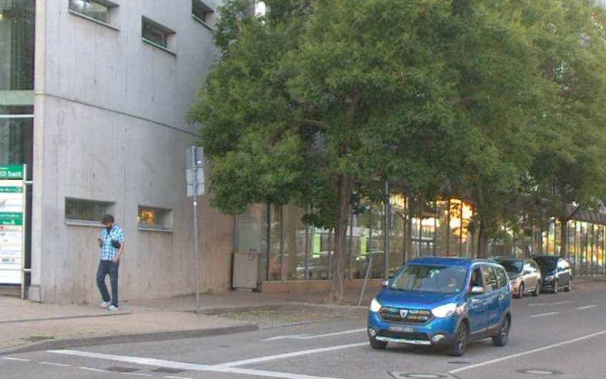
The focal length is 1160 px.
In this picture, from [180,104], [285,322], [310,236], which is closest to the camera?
[285,322]

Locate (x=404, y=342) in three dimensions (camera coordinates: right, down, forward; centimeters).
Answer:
(180, 257, 2037)

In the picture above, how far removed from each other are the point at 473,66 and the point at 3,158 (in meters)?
11.2

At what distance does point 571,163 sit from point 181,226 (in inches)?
571

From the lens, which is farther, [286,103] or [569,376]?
[286,103]

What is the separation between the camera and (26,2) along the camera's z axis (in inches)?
1117

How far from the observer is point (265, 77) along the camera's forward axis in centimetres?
2862

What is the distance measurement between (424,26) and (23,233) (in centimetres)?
991

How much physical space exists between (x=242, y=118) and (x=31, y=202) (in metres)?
5.50

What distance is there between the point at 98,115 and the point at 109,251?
10.3ft

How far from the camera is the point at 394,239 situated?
48.9 m

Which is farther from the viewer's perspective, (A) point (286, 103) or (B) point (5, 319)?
(A) point (286, 103)

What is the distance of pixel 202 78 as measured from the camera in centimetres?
3181

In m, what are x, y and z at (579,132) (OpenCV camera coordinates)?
(9.33, -1.83, 39.11)

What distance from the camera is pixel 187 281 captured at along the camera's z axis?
30610mm

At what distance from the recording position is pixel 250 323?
26.5 m

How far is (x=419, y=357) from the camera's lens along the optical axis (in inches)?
803

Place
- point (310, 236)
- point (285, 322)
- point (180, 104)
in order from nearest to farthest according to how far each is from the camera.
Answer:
point (285, 322) → point (180, 104) → point (310, 236)

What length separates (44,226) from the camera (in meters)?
24.1

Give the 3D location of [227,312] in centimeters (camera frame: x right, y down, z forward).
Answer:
(-182, 282, 2771)

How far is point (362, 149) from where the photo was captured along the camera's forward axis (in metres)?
29.2

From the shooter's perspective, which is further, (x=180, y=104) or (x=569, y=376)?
(x=180, y=104)

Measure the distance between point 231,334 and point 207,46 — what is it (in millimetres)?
10994
